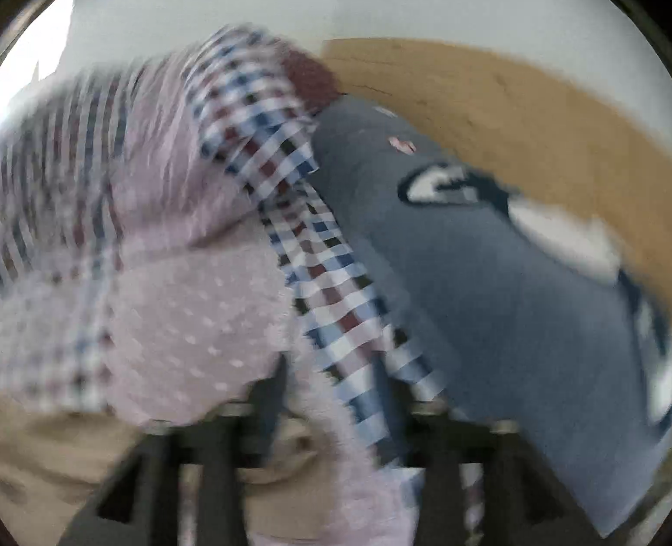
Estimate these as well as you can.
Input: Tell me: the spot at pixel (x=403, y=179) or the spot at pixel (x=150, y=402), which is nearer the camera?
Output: The spot at pixel (x=150, y=402).
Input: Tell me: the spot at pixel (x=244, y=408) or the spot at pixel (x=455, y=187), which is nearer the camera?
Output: The spot at pixel (x=244, y=408).
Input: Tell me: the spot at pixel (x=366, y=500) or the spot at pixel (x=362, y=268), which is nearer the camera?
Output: The spot at pixel (x=366, y=500).
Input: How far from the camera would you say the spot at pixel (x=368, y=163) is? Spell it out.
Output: Forty-five centimetres.
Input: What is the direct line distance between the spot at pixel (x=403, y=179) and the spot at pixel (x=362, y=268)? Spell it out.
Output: Fifteen centimetres.
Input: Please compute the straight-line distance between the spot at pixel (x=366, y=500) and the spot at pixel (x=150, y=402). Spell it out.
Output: Twenty-two centimetres.
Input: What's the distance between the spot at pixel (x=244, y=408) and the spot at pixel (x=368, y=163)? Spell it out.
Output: Forty-five centimetres.
